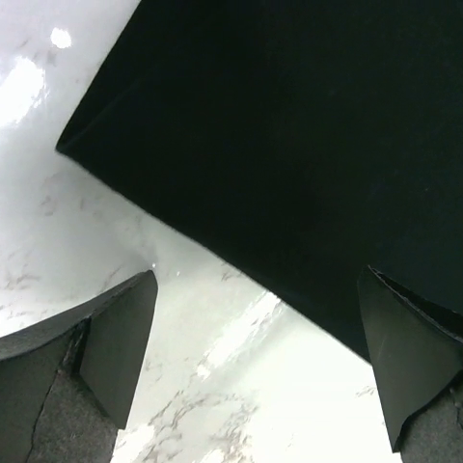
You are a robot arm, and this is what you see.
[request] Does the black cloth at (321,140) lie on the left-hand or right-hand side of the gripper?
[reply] For the black cloth at (321,140), it's right.
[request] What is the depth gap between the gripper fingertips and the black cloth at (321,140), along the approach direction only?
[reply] 47mm forward.
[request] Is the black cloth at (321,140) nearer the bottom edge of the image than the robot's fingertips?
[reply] No.
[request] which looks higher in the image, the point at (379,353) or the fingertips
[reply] The fingertips are higher in the image.
